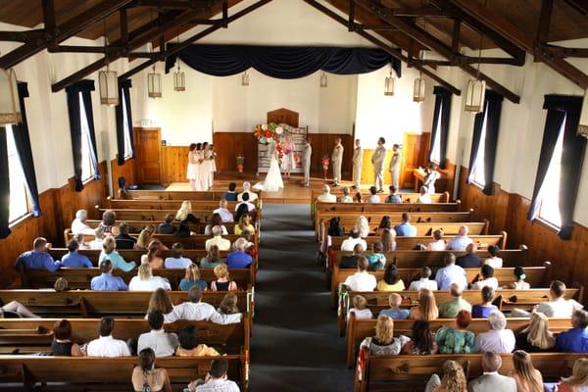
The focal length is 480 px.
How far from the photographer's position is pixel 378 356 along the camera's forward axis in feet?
15.4

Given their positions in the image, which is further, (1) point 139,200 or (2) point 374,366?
(1) point 139,200

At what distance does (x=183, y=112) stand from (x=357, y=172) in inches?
227

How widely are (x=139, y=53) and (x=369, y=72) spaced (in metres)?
6.69

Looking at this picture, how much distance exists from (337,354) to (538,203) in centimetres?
501

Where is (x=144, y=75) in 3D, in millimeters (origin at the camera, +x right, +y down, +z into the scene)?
(-4626, -3716, 15000)

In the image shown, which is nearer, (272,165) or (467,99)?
(467,99)

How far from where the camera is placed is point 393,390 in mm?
4891

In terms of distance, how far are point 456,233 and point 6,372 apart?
305 inches

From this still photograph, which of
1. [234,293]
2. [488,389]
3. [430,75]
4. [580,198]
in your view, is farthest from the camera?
[430,75]

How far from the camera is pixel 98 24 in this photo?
1026cm

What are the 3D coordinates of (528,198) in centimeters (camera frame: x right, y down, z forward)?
(453, 5, 934)

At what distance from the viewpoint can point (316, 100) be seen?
667 inches

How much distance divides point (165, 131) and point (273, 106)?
3.90 metres

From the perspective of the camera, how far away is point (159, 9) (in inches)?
428

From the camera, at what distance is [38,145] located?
28.6 ft

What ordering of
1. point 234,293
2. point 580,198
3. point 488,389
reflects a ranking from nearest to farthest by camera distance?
point 488,389 → point 234,293 → point 580,198

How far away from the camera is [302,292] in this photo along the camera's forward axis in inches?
310

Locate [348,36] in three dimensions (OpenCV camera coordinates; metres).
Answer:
(1.60, -4.67, 14.22)

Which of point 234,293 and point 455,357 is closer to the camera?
point 455,357

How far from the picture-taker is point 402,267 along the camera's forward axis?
7832 mm

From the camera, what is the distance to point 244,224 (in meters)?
8.26

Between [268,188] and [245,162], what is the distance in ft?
10.1
